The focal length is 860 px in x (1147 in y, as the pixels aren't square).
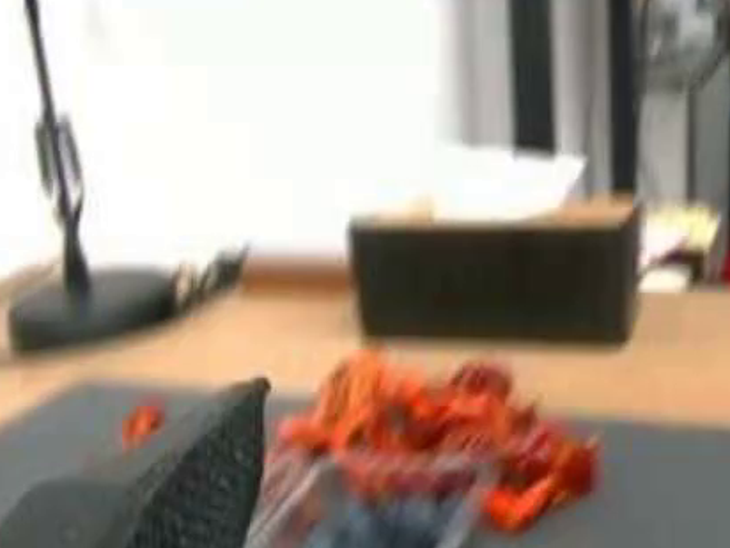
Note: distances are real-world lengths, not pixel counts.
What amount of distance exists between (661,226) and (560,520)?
937 mm

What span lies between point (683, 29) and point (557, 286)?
1.498 m

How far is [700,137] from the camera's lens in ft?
7.113

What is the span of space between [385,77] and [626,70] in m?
0.670

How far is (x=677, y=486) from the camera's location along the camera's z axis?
1.518ft

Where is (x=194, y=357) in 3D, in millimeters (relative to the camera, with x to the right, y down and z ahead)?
(-140, 55, 771)

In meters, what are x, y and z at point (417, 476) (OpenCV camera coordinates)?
(0.029, 0.083, 0.470)

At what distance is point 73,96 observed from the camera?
1035mm

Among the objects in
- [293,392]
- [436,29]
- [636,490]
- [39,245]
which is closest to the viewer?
[636,490]

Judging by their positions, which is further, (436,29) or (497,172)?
(436,29)

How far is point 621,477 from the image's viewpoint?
0.481 meters

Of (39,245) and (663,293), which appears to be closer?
(663,293)

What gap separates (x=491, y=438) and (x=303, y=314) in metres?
0.373

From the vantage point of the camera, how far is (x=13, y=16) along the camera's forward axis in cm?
104.5

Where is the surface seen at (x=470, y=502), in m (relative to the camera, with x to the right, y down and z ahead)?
(0.054, 0.088, 0.434)

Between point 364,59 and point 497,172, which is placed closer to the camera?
point 497,172

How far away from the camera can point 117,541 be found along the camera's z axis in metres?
0.088

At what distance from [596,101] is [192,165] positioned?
27.60 inches

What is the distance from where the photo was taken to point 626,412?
0.558 metres

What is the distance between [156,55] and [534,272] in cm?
49.0

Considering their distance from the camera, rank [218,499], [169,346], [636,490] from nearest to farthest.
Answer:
[218,499] < [636,490] < [169,346]

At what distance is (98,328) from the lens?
81.7 centimetres

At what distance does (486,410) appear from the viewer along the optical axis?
20.40 inches
